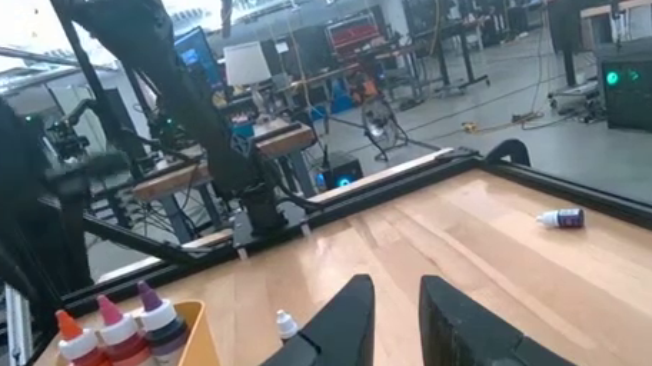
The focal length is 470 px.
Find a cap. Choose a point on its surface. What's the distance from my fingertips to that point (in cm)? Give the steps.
Where the fingertips would meet: at (401, 304), depth ≈ 10.9 cm
Cap: at (120, 328), depth ≈ 37.3 cm
Ahead = object depth - fingertip depth = 37.3 - 10.9 = 26.4 cm
Right of the fingertips ≈ -20.1 cm
Down from the fingertips ≈ 6.5 cm
Distance = √(ahead² + right² + down²) = √(26.4² + (-20.1)² + 6.5²) = 33.8 cm
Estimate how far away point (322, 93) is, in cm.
426.1
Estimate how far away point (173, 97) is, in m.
0.602
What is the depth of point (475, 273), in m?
0.480
